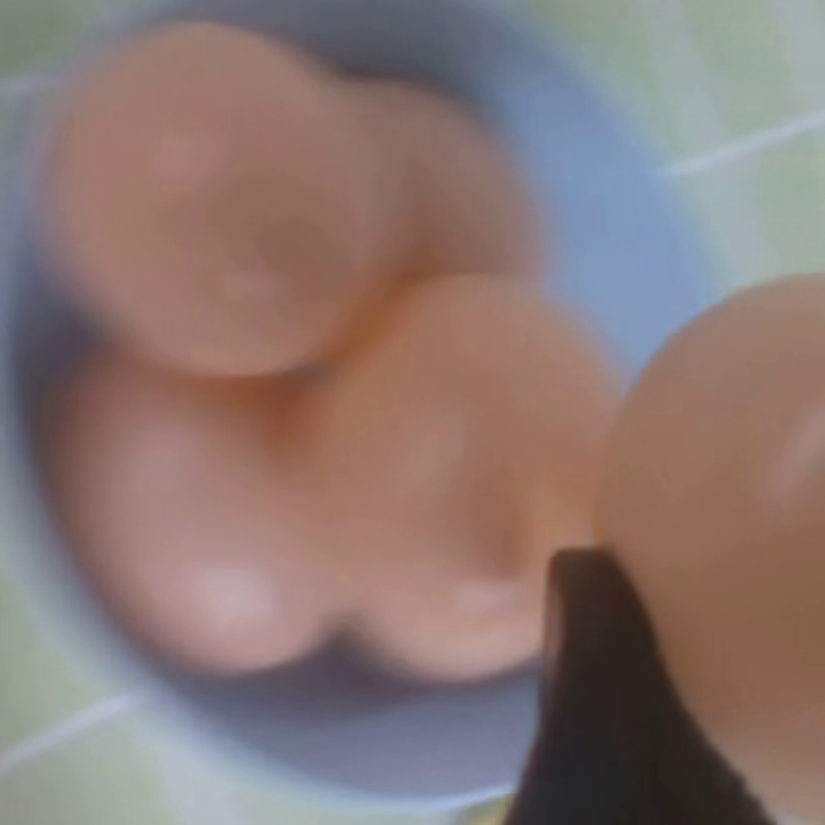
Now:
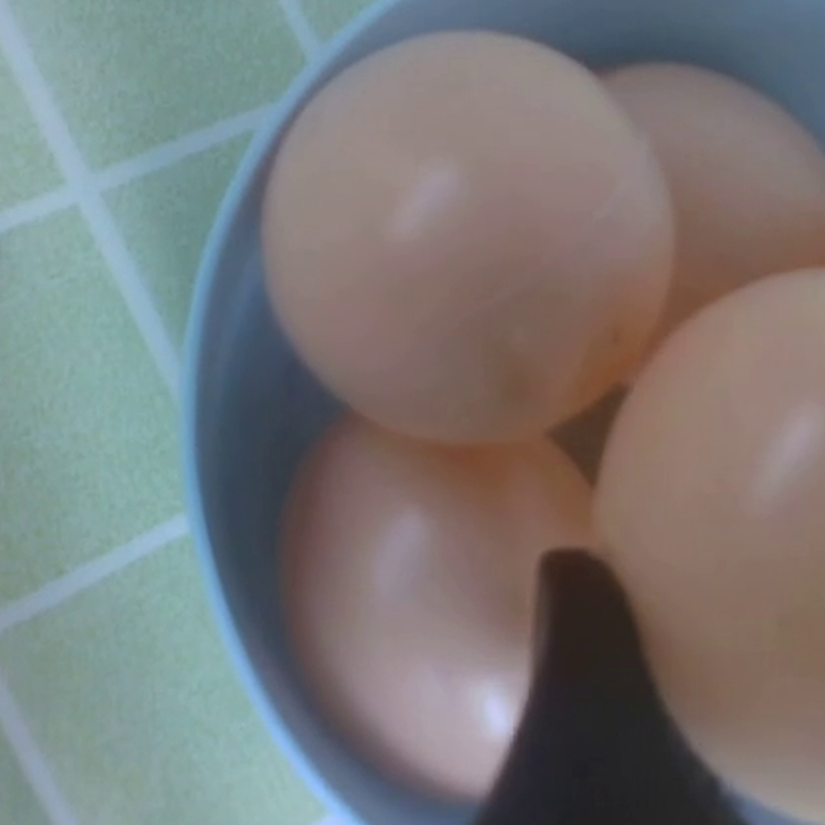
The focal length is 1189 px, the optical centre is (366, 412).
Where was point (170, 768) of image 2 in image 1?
out of view
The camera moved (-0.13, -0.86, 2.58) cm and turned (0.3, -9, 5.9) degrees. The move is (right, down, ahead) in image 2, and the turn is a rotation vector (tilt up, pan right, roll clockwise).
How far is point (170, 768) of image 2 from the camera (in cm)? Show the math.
Match in image 1: out of view, so can't triangulate
Depth by eye ≈ 16.9 cm
